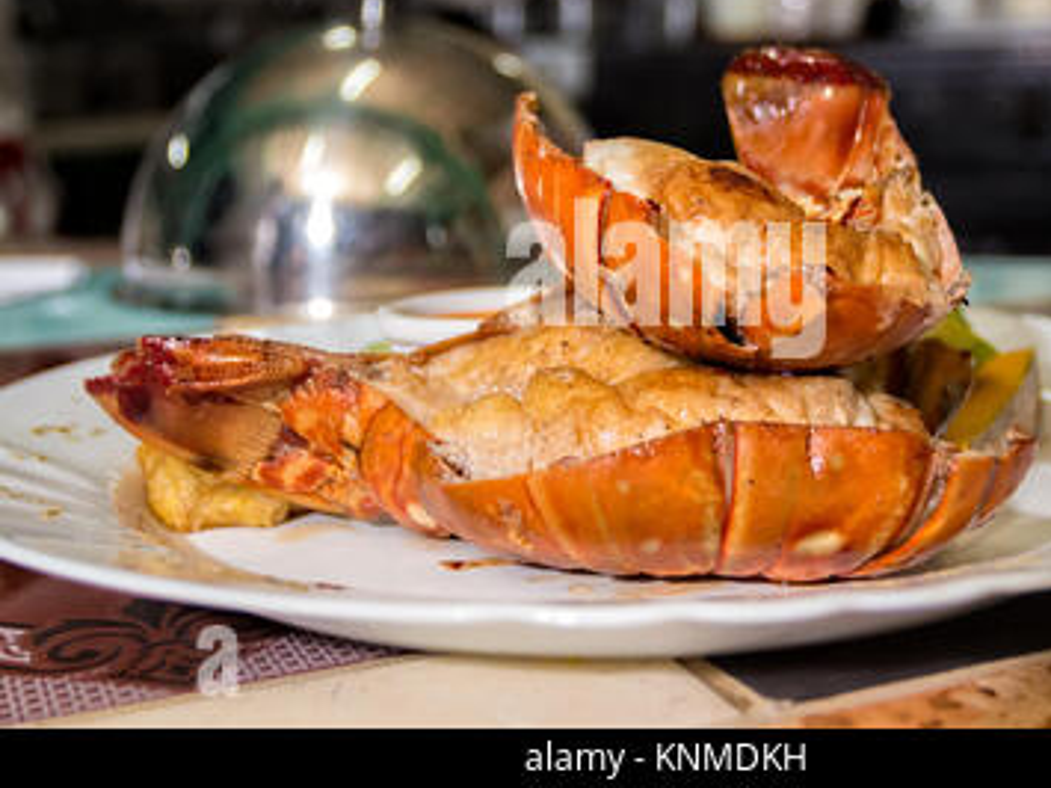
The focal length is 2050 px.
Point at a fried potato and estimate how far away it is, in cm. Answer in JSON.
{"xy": [202, 496], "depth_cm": 43.1}
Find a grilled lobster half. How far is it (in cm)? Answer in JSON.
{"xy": [587, 451], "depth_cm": 38.7}
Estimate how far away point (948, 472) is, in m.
0.39
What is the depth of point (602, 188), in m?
0.39
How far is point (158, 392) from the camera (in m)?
0.41
